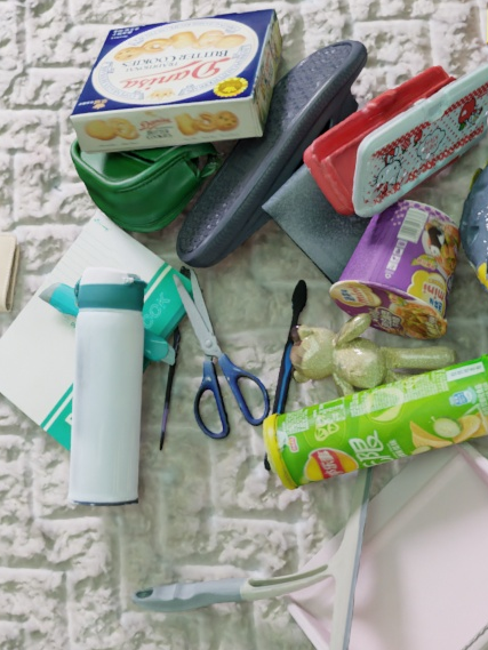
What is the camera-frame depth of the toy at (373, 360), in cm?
97.9
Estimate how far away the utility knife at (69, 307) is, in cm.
104.1
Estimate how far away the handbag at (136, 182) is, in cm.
105.0
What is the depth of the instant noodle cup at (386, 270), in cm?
96.9
